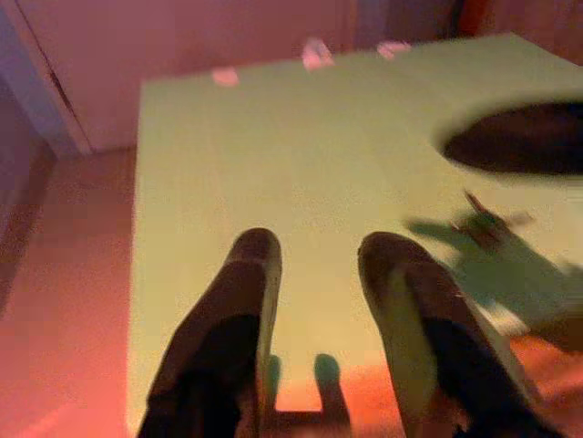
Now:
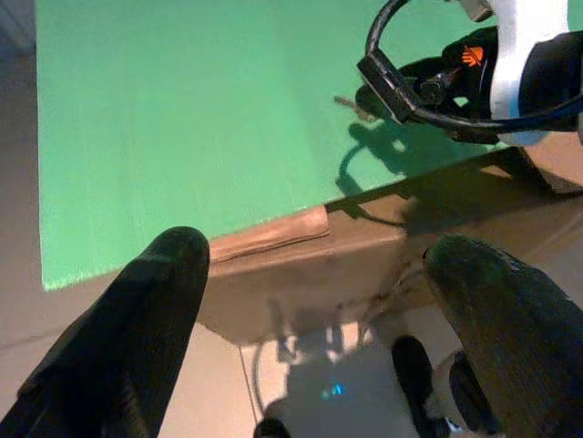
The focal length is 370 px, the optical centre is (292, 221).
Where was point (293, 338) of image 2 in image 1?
out of view
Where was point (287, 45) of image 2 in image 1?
[369, 155]
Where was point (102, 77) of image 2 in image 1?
[188, 175]
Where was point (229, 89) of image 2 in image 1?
[317, 192]
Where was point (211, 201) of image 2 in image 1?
[311, 305]
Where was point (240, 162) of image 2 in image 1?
[339, 265]
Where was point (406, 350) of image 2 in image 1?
out of view
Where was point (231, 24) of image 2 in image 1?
[313, 135]
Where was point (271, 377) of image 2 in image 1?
out of view
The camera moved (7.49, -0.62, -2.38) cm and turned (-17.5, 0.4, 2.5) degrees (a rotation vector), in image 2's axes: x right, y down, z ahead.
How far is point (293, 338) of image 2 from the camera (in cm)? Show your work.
Same point in image 1: out of view, so can't triangulate
Depth by eye ≈ 72.8 cm
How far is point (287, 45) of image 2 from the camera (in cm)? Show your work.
Same point in image 1: (369, 155)
Lens distortion: small
Corrected for the turn = (369, 155) rotated by (17.5, -0.4, -2.5) degrees = (369, 24)
Parallax in x = 369 - 287 = 82 px
Pixels from centre = 369 - 292 = 77 px
Depth = (focal length × move right - pixels from centre × move ahead) / parallax = (370 × 7.49 - 77 × (-2.38)) / 82 = (2771.3 - (-183.26)) / 82 = 2954.56 / 82 = 36.0 cm
